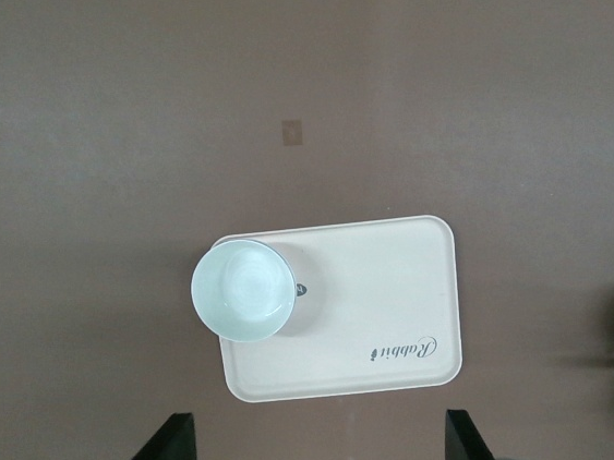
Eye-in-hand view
Camera distance of the cream tray at column 368, row 288? No need to be exact. -> I'd estimate 54 cm.
Ignore everything else; how wide is the white cup at column 244, row 289? No need to be exact. -> 12 cm, roughly.
Compute the depth of the white cup at column 244, row 289 in camera coordinates. No need to be exact. -> I'd estimate 52 cm.
What's the distance between the white cup at column 244, row 289 and the cream tray at column 368, row 288? No need to be exact. -> About 15 cm apart.
